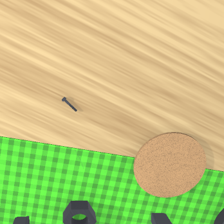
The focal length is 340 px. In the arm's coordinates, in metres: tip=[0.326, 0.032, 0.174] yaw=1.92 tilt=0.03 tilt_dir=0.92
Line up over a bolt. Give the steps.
Bolt: pixel (69, 103)
Spot straight below the gripper: (74, 95)
Offset right in the picture ~ -0.006 m
Offset up in the picture ~ -0.008 m
Picture right, in the arm's axes = (cos(yaw), sin(yaw)) = (cos(1.92), sin(1.92)) = (-0.342, 0.940)
Picture up, in the arm's axes = (-sin(yaw), cos(yaw)) = (-0.940, -0.342)
Move = offset right * picture right + offset up * picture up = -0.006 * (-0.342, 0.940) + (-0.008) * (-0.940, -0.342) = (0.010, -0.003) m
Goal = tip + move = (0.326, 0.032) + (0.010, -0.003) = (0.336, 0.029) m
Length of the move = sqrt(0.010**2 + (-0.003)**2) = 0.010 m
Lined up to begin with (within 0.02 m)? 0.010 < 0.02, so yes
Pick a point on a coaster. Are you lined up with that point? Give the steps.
Coaster: pixel (169, 165)
Spot straight below the gripper: (74, 95)
Offset right in the picture ~ 0.120 m
Offset up in the picture ~ -0.094 m
Picture right, in the arm's axes = (cos(yaw), sin(yaw)) = (cos(1.92), sin(1.92)) = (-0.342, 0.940)
Picture up, in the arm's axes = (-sin(yaw), cos(yaw)) = (-0.940, -0.342)
Move = offset right * picture right + offset up * picture up = 0.120 * (-0.342, 0.940) + (-0.094) * (-0.940, -0.342) = (0.047, 0.145) m
Goal = tip + move = (0.326, 0.032) + (0.047, 0.145) = (0.373, 0.177) m
Length of the move = sqrt(0.047**2 + 0.145**2) = 0.152 m
Lined up (within 0.02 m)? 0.152 >= 0.02, so no
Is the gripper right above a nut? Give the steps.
Nut: pixel (81, 223)
Spot straight below the gripper: (74, 95)
Offset right in the picture ~ 0.006 m
Offset up in the picture ~ -0.176 m
Picture right, in the arm's axes = (cos(yaw), sin(yaw)) = (cos(1.92), sin(1.92)) = (-0.342, 0.940)
Picture up, in the arm's axes = (-sin(yaw), cos(yaw)) = (-0.940, -0.342)
Move = offset right * picture right + offset up * picture up = 0.006 * (-0.342, 0.940) + (-0.176) * (-0.940, -0.342) = (0.163, 0.066) m
Goal = tip + move = (0.326, 0.032) + (0.163, 0.066) = (0.489, 0.098) m
Length of the move = sqrt(0.163**2 + 0.066**2) = 0.176 m
Lined up (within 0.02 m)? 0.176 >= 0.02, so no
